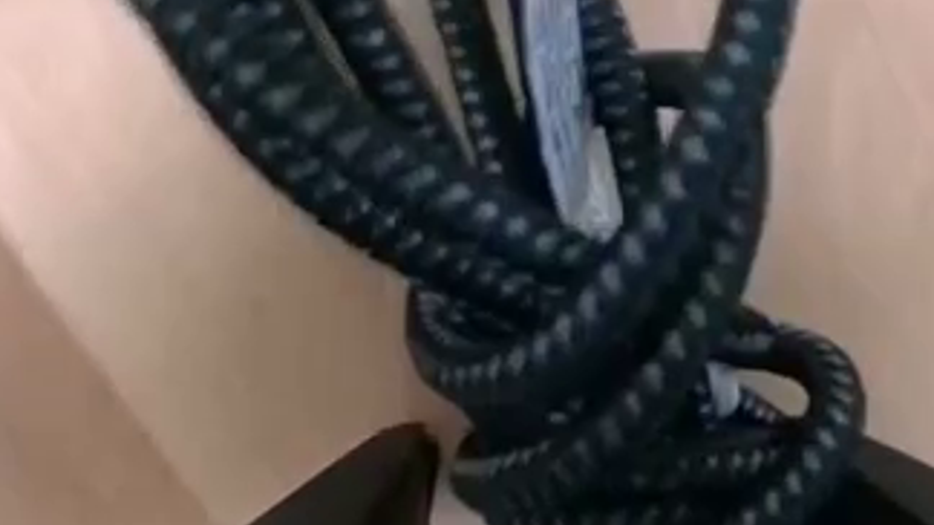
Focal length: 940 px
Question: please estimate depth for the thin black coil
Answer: Its depth is about 77 millimeters.

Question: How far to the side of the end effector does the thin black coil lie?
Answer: Close to 7 millimeters left.

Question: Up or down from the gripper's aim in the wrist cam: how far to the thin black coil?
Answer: Just 27 millimeters up.

